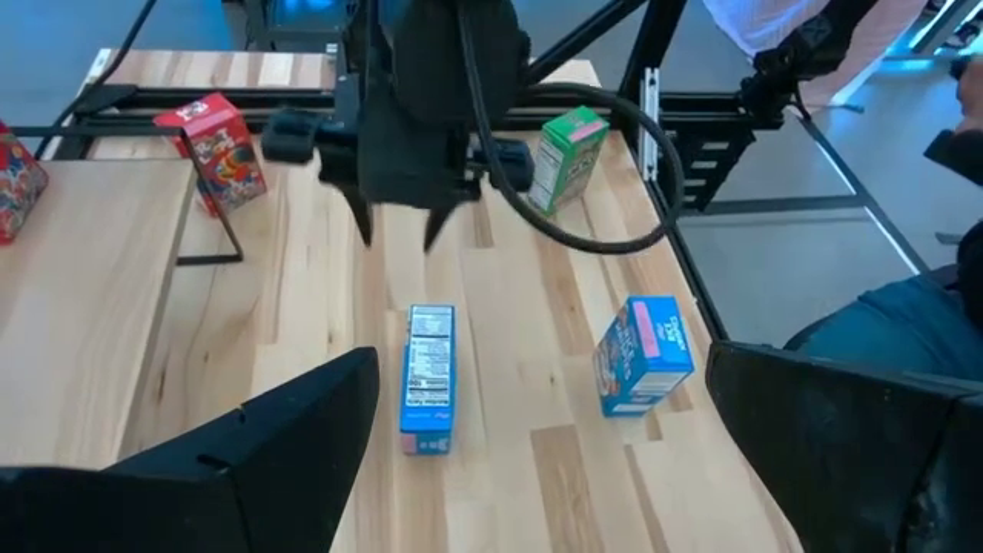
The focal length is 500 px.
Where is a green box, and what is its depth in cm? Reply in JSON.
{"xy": [575, 132], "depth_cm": 57.4}
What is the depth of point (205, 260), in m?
0.550
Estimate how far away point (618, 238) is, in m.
0.660
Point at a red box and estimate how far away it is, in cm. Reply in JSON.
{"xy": [209, 117], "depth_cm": 50.5}
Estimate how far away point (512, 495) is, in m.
0.455
